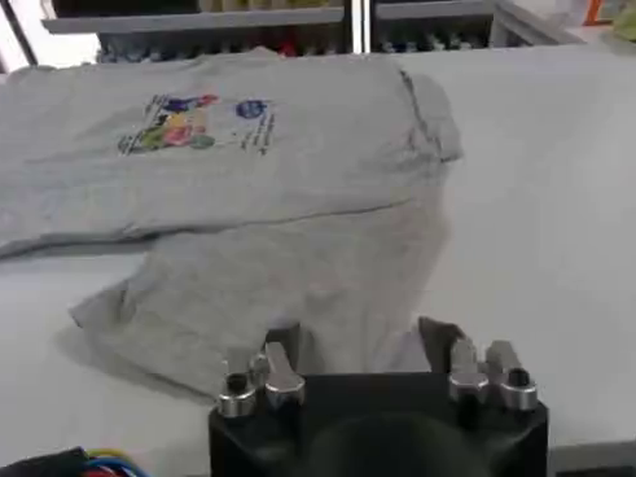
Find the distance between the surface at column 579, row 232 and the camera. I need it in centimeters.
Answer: It's about 27.2 centimeters away.
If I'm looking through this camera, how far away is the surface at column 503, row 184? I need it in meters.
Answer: The depth is 0.318 meters.
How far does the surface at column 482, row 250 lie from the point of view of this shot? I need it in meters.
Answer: Around 0.268 meters.
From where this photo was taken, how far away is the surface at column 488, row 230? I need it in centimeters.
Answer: Close to 28.2 centimeters.
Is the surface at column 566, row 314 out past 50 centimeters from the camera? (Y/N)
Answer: N
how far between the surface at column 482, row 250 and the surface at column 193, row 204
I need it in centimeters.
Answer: Just about 20.9 centimeters.
